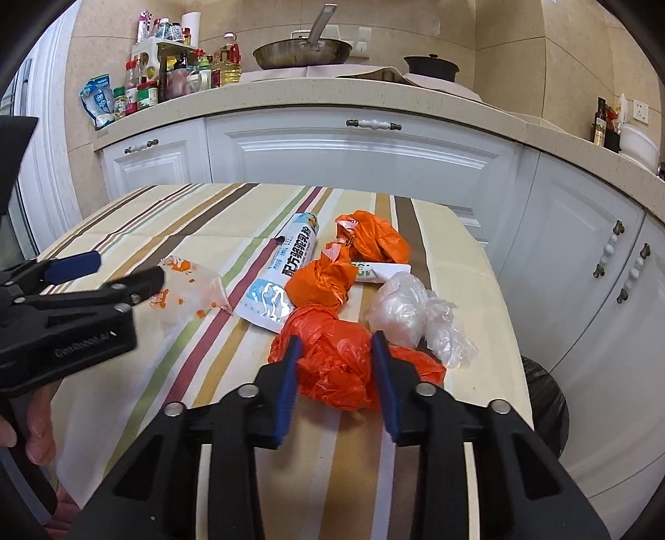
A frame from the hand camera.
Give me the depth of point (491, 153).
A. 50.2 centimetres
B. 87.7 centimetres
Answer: A.
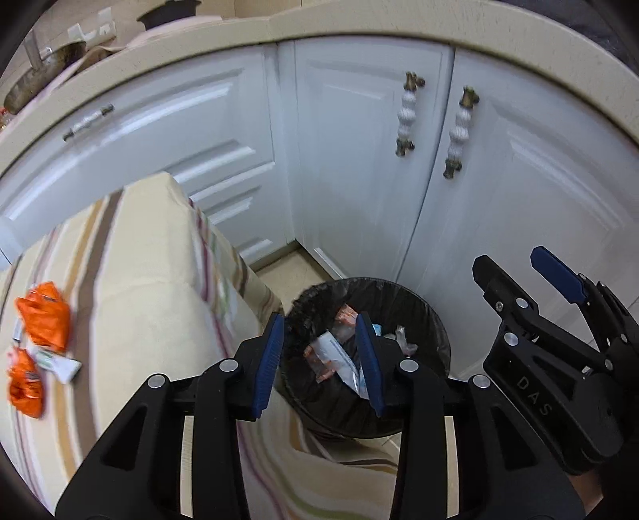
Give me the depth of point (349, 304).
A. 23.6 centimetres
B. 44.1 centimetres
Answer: B.
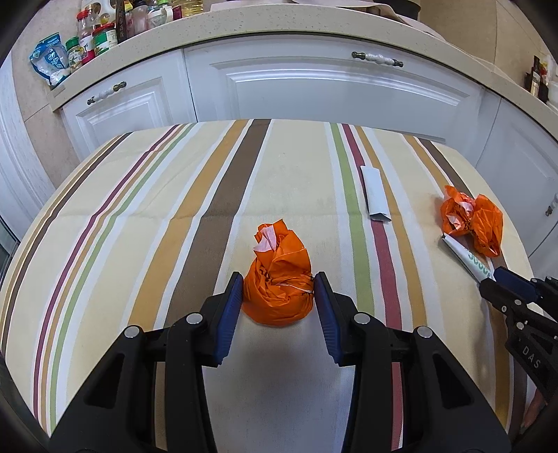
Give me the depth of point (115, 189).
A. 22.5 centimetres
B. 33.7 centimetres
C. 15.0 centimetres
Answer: A.
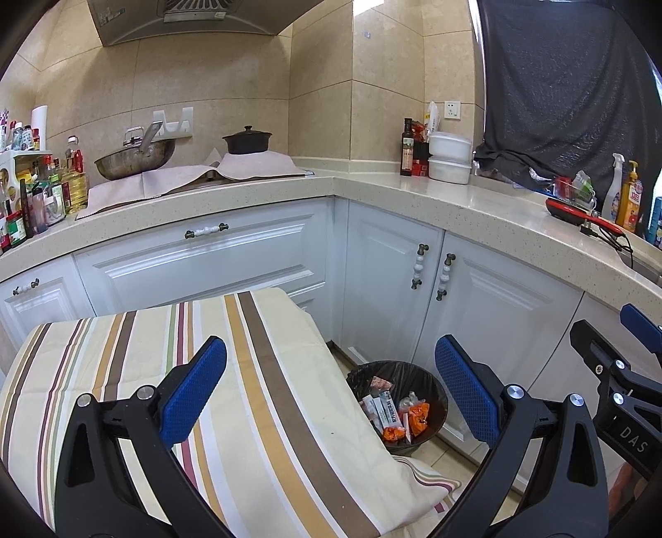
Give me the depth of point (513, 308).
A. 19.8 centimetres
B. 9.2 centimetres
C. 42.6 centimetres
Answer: C.
